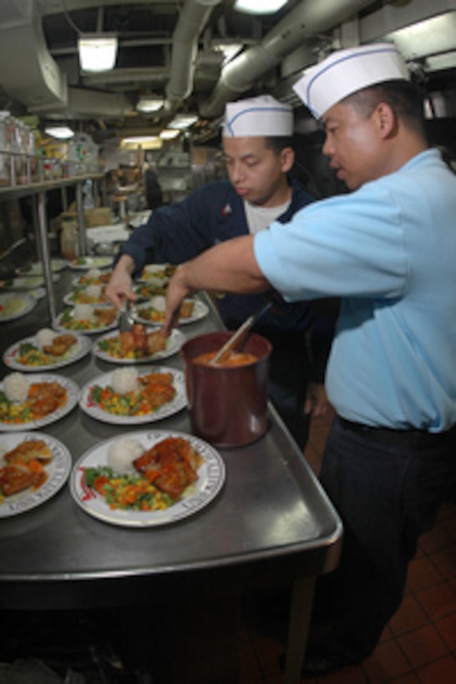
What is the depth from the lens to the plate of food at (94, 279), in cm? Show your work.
Edges: (75, 279), (110, 277)
True span across the view ≈ 26.7 cm
Span in pixels = √((110 - 75)² + (279 - 277)²) = 35 px
Focal length ≈ 470 px
Distance from the camera = focal length × true span / span in pixels = 470 × 26.7 / 35 = 358.5 cm
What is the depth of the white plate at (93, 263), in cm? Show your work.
Edges: (68, 265), (113, 260)
True span across the view ≈ 39.4 cm
Span in pixels = √((113 - 68)² + (265 - 260)²) = 45 px
Distance from the camera = focal length × true span / span in pixels = 470 × 39.4 / 45 = 411.5 cm
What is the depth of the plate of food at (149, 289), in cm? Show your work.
Edges: (134, 290), (166, 290)
True span across the view ≈ 23.0 cm
Span in pixels = 166 - 134 = 32 px
Distance from the camera = focal length × true span / span in pixels = 470 × 23.0 / 32 = 337.8 cm
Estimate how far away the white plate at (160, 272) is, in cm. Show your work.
Edges: (141, 273), (173, 273)
True span across the view ≈ 27.1 cm
Span in pixels = 173 - 141 = 32 px
Distance from the camera = focal length × true span / span in pixels = 470 × 27.1 / 32 = 398.0 cm
